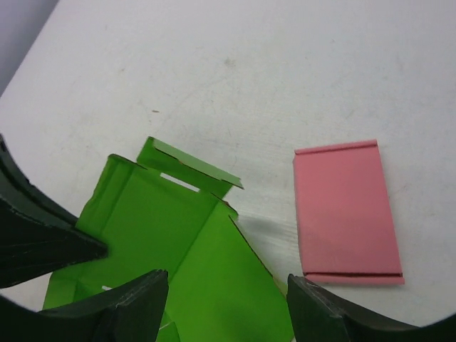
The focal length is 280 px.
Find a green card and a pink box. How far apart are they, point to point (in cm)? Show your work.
Green card: pixel (154, 222), depth ≈ 22.2 cm
Pink box: pixel (345, 226), depth ≈ 24.0 cm
Offset across the image ≈ 16.0 cm
Depth offset = 24.0 - 22.2 = 1.8 cm
Straight-line distance = √(offset across the image² + depth offset²) = √(16.0² + 1.8²) = 16.1 cm
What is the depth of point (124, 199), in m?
0.214
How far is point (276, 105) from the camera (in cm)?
31.6
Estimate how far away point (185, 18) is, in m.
0.391
